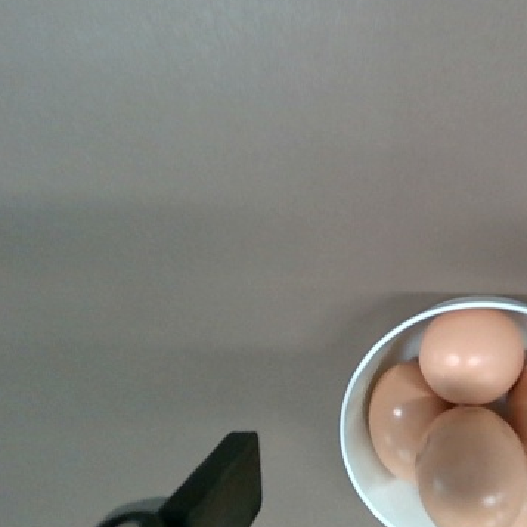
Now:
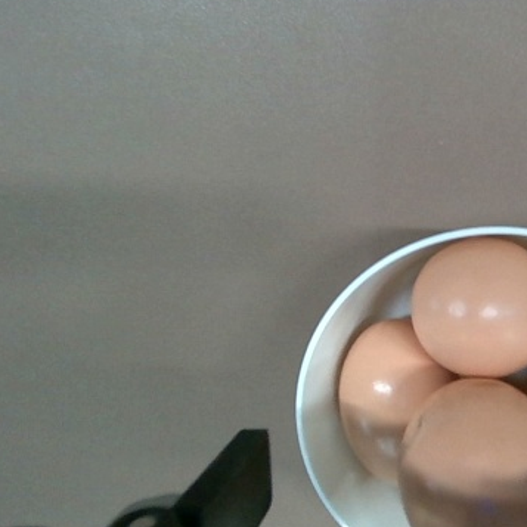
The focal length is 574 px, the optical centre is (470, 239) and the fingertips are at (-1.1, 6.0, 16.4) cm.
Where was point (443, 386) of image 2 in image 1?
[443, 412]
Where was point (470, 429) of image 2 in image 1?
[462, 443]
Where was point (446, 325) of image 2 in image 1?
[444, 371]
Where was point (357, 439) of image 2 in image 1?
[383, 450]
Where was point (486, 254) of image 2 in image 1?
[472, 320]
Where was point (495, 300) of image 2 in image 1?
[478, 354]
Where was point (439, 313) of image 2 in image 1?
[439, 363]
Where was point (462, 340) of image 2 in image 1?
[456, 381]
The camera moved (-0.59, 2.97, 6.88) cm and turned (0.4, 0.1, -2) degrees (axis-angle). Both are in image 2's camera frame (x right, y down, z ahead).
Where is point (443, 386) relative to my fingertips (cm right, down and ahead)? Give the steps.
In image 1: (443, 412)
Lens distortion: small, but there's too little parallax to triangulate reliably
Estimated depth ≈ 16.5 cm
Right of the camera = (x - centre x) * depth / focal length = (443 - 470) * 16.5 / 574 = -0.8 cm
Down from the camera = (y - centre y) * depth / focal length = (386 - 239) * 16.5 / 574 = 4.2 cm
Offset = (right, down, depth) - fingertips = (-0.8, 4.2, 16.5) - (-1.1, 6.0, 16.4) = (0.3, -1.8, 0.1) cm
Between the fingers? maybe
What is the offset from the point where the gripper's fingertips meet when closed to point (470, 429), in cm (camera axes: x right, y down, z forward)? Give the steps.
In image 1: (462, 443)
Lens distortion: small
Corrected for the turn = (462, 443) rotated by (-0.4, -0.1, 2) degrees = (454, 447)
Parallax in y = 447 - 429 = 18 px
Pixels from centre = 447 - 239 = 208 px
Depth = (focal length * move down - pixels from centre * move ahead) / parallax = (574 * 2.97 - 208 * 6.88) / 18 = (1704.78 - 1431.04) / 18 = 273.74 / 18 = 15.2 cm
Right of the camera = (x - centre x) * depth / focal length = (470 - 470) * 15.2 / 574 = 0.0 cm
Down from the camera = (y - centre y) * depth / focal length = (429 - 239) * 15.2 / 574 = 5.0 cm
Offset = (right, down, depth) - fingertips = (0.0, 5.0, 15.2) - (-1.1, 6.0, 16.4) = (1.1, -1.0, -1.2) cm
Between the fingers? maybe
